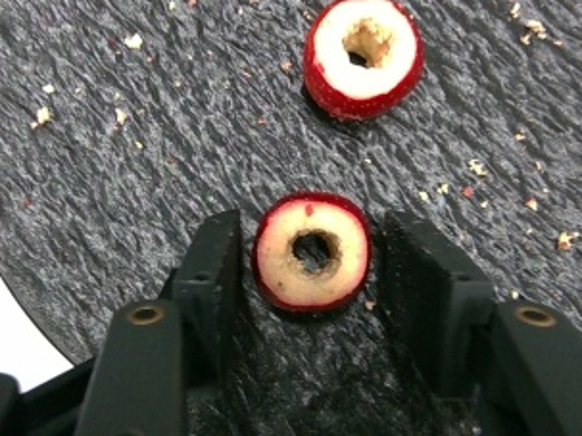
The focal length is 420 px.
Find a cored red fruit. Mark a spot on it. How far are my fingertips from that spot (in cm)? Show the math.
Where the fingertips would meet: at (308, 229), depth: about 11.2 cm
Cored red fruit: at (312, 244), depth: about 11.5 cm
Ahead = object depth - fingertip depth = 11.5 - 11.2 = 0.3 cm
Right of the fingertips: about 0.1 cm
Down from the fingertips: about 0.4 cm
Total distance = sqrt(ahead^2 + right^2 + down^2) = sqrt(0.3^2 + 0.1^2 + 0.4^2) = 0.5 cm
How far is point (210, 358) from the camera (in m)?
0.07
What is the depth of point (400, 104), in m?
0.12
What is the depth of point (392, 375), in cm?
10.6
